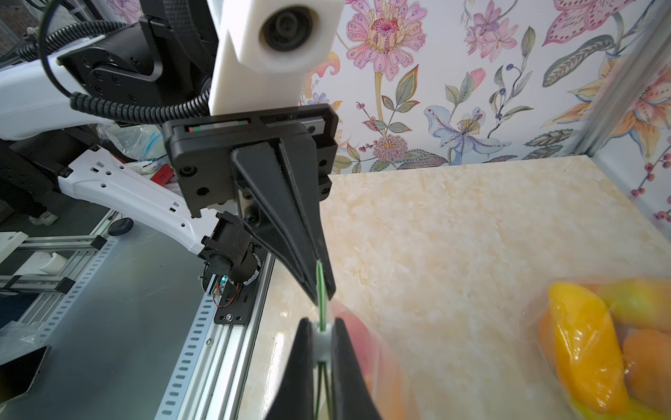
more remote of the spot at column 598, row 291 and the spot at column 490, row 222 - the spot at column 490, row 222
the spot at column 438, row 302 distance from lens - 15.7in
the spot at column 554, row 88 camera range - 19.2in
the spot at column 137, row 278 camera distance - 21.6in
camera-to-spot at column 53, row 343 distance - 19.1in
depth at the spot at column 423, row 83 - 20.1in
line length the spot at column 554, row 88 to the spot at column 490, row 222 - 11.8in
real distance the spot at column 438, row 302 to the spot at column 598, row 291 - 7.5in
